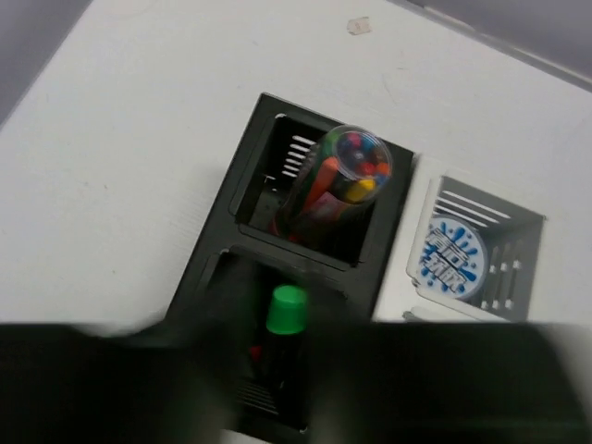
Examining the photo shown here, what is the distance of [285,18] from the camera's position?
40.3 centimetres

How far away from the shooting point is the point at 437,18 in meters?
0.434

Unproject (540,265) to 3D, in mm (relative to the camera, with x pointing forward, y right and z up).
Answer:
(227, 159, -26)

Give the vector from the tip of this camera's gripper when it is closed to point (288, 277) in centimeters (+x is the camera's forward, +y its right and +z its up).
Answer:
(5.9, 0.5, -1.3)

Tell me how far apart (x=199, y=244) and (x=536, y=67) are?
18.30 inches

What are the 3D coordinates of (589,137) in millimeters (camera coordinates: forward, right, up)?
(417, 349, 102)

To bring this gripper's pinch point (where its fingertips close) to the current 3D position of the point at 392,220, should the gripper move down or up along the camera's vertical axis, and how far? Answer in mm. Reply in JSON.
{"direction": "up", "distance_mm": 20}

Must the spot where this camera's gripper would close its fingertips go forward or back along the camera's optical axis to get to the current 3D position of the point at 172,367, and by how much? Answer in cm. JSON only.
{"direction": "back", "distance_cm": 7.2}

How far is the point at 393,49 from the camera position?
41.2 centimetres

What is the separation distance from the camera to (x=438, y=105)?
1.317ft

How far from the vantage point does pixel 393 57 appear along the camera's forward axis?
0.409 meters

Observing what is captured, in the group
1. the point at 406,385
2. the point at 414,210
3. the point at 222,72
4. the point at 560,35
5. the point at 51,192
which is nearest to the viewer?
the point at 406,385

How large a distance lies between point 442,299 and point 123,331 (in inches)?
7.38

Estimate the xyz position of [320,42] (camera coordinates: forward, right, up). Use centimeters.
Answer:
(40.1, 3.5, 20.4)

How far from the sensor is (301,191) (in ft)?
0.738

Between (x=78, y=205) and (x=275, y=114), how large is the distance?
0.214 metres

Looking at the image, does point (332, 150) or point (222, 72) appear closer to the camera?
point (332, 150)

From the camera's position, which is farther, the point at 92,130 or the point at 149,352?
the point at 92,130

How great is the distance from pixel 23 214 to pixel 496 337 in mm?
384

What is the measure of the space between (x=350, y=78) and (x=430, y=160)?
0.201m

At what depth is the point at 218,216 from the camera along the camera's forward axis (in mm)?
208

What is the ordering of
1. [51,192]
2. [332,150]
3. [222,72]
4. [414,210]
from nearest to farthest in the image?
1. [332,150]
2. [414,210]
3. [51,192]
4. [222,72]

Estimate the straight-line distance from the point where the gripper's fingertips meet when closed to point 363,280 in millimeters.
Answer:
78

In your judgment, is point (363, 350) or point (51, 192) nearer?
point (363, 350)

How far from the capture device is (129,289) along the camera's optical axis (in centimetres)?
31.5

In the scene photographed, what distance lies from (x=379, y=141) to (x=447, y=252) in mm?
100

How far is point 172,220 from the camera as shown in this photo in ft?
1.096
